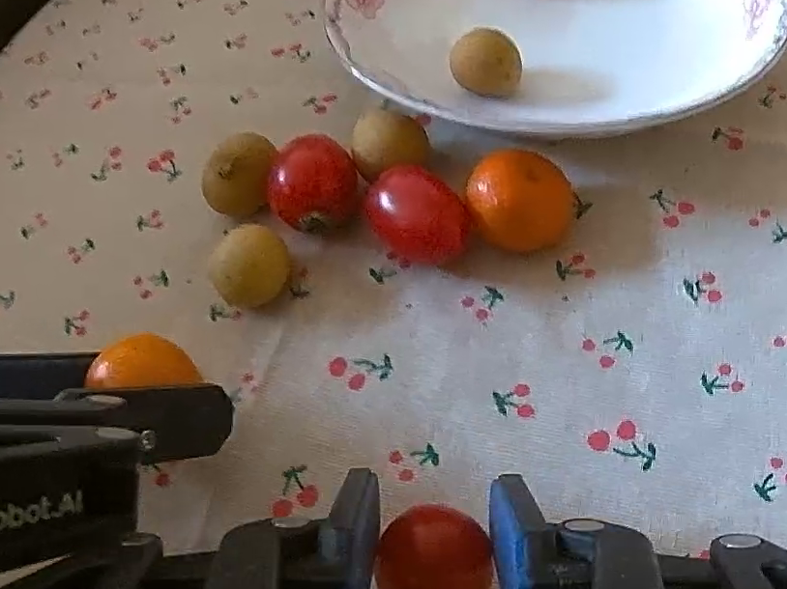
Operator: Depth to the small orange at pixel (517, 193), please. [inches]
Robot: 8.3
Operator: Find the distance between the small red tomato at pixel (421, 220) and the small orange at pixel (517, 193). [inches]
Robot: 1.2
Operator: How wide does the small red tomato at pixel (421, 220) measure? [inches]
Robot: 1.4
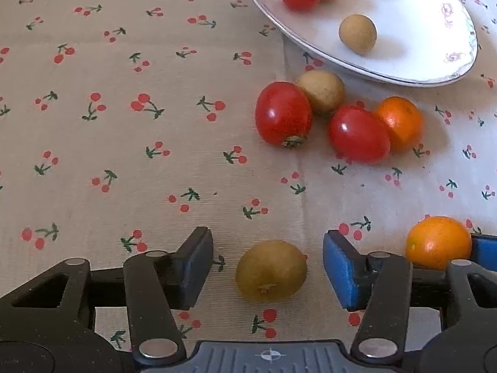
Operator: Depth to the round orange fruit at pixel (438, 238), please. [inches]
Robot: 6.7
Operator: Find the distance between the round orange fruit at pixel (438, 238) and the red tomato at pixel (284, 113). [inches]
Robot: 3.9
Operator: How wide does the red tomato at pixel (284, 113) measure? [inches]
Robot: 1.1
